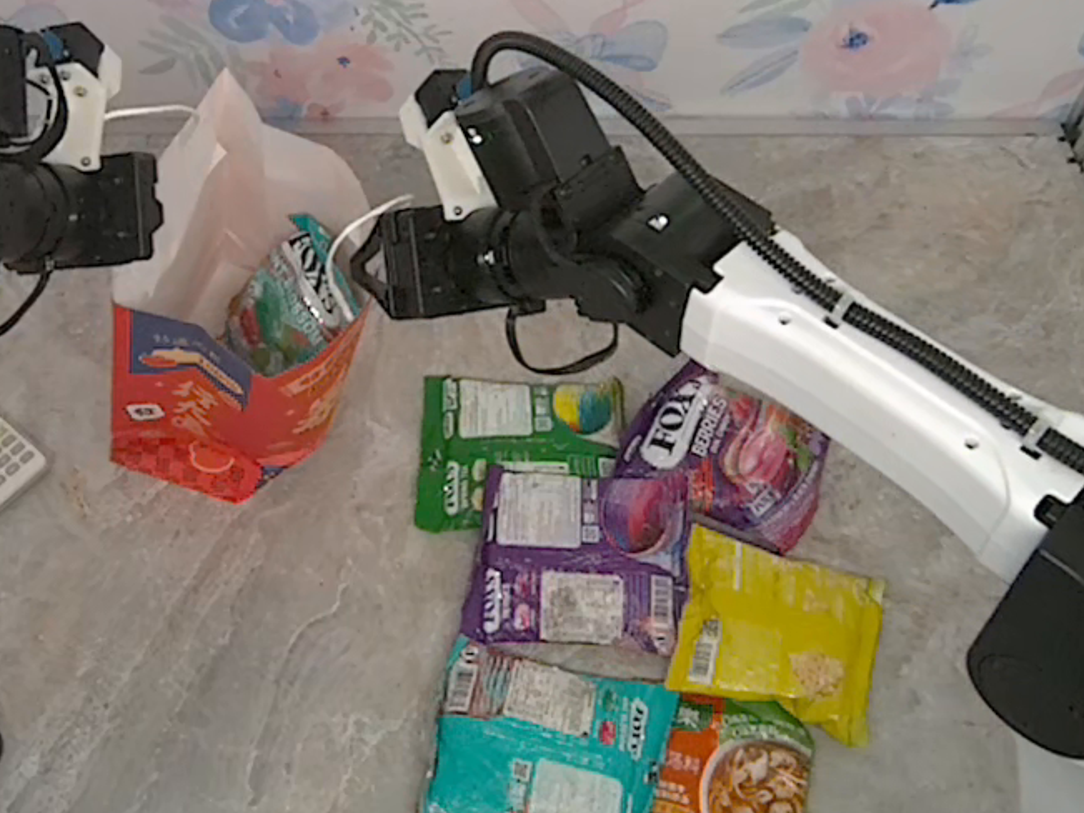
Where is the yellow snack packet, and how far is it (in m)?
(748, 610), 0.882 m
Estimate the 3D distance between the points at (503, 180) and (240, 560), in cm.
43.8
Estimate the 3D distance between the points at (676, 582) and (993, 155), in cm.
58.8
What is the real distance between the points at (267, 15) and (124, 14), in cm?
13.4
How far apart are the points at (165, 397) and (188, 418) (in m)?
0.05
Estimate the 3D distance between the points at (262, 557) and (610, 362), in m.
0.37
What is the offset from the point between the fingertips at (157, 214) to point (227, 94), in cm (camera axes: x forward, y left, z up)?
5.2, -3.9, 8.8
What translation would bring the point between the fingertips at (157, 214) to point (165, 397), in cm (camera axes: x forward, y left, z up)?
4.0, 0.3, -12.9
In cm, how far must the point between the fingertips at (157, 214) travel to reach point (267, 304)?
14.6
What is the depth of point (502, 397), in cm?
100.0
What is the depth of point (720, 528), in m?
0.94
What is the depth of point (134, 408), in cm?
90.8
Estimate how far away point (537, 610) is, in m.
0.90
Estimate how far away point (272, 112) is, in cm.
125.1
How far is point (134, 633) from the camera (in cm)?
90.8
